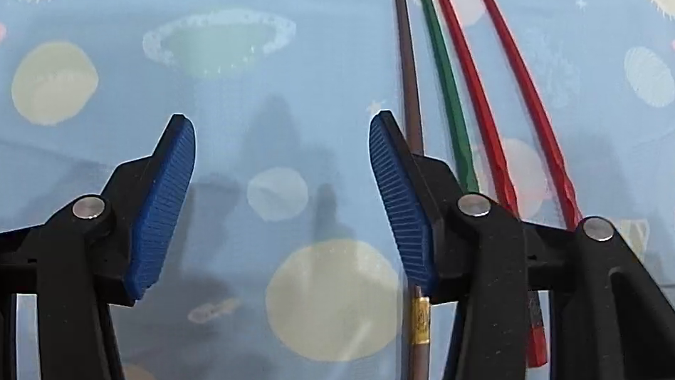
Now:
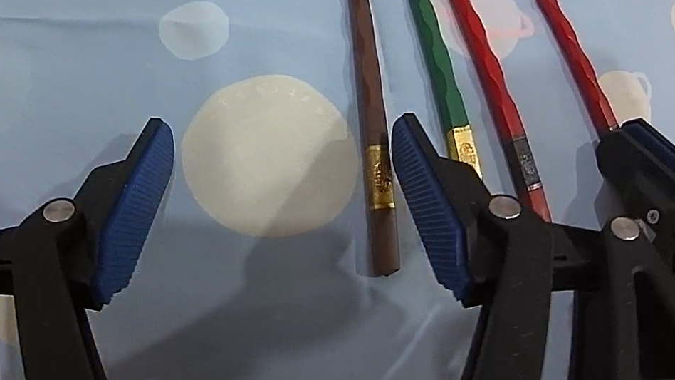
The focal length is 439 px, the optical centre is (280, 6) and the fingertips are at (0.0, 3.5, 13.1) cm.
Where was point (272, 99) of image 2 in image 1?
[337, 257]
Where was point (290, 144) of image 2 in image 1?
[345, 290]
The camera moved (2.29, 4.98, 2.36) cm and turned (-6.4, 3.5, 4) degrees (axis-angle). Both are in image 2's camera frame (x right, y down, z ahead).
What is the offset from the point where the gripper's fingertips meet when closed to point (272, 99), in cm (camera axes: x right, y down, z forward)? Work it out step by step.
Match in image 1: (337, 257)
Lens distortion: too large to triangulate
Estimated depth ≈ 13.8 cm
Right of the camera = (x − centre x) × depth ÷ focal length = (272 − 280) × 13.8 ÷ 439 = -0.3 cm
Down from the camera = (y − centre y) × depth ÷ focal length = (99 − 6) × 13.8 ÷ 439 = 2.9 cm
From the fingertips = (right, down, depth) − fingertips = (-0.3, 2.9, 13.8) − (0.0, 3.5, 13.1) = (-0.3, -0.6, 0.7) cm
Would closing now pinch that exact spot? maybe
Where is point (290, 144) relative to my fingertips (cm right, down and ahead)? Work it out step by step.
Match in image 1: (345, 290)
Lens distortion: too large to triangulate
Estimated depth ≈ 13.0 cm
Right of the camera = (x − centre x) × depth ÷ focal length = (290 − 280) × 13.0 ÷ 439 = 0.3 cm
Down from the camera = (y − centre y) × depth ÷ focal length = (144 − 6) × 13.0 ÷ 439 = 4.1 cm
From the fingertips = (right, down, depth) − fingertips = (0.3, 4.1, 13.0) − (0.0, 3.5, 13.1) = (0.3, 0.6, -0.1) cm
Would closing now pinch that exact spot? yes
